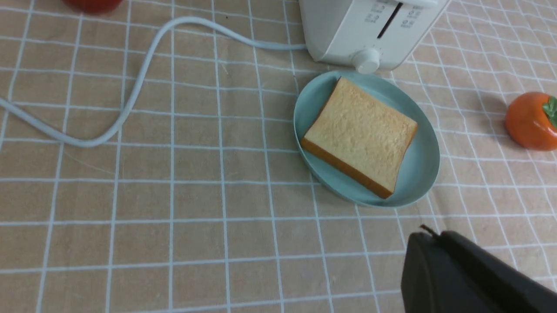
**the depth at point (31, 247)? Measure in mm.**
314 millimeters.

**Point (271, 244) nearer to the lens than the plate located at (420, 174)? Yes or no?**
Yes.

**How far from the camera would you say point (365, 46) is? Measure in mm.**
452 millimeters.

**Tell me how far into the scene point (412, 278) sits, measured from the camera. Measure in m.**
0.108 meters.

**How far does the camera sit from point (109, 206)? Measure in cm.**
34.7 centimeters.

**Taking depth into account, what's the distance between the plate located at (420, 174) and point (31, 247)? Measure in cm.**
38.7 centimeters.

